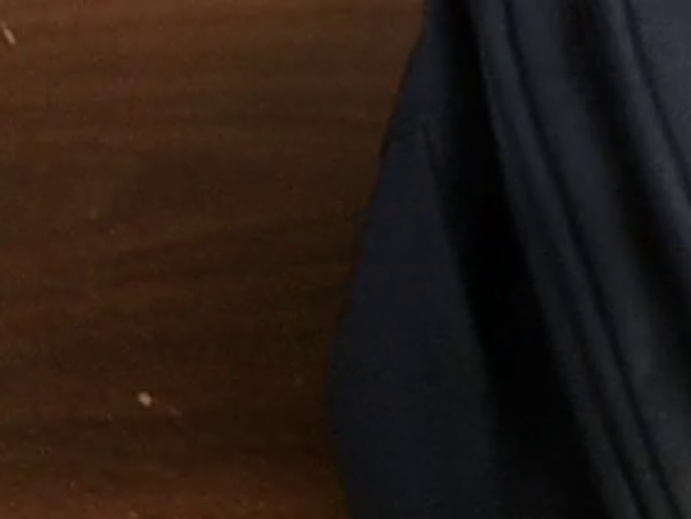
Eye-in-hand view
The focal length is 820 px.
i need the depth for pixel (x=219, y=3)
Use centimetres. Depth: 22.0 centimetres.
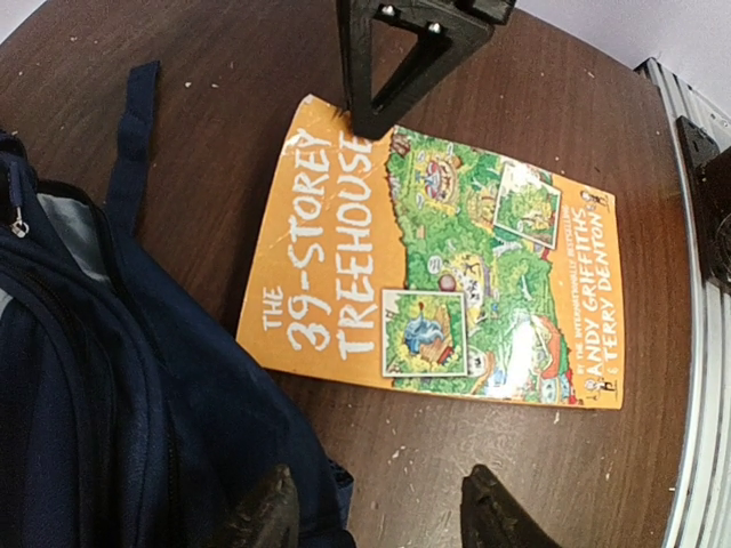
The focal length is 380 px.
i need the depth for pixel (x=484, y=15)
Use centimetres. Depth: 12.7 centimetres.
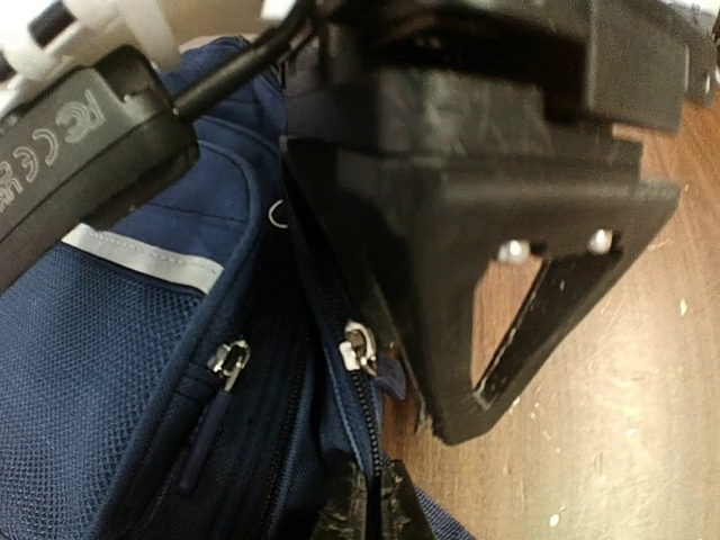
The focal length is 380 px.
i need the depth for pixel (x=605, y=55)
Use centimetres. Depth: 3.2 centimetres.
